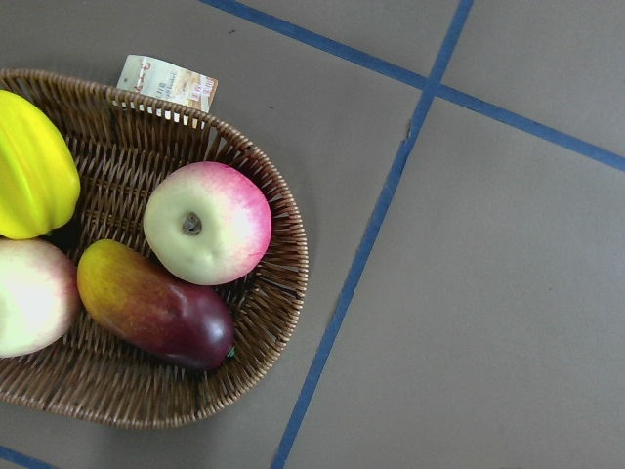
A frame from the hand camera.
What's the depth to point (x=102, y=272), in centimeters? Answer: 30.1 cm
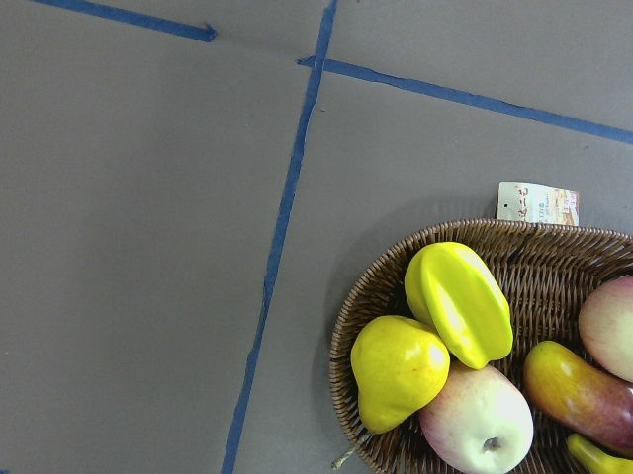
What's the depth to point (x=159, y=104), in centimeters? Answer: 37.8 cm
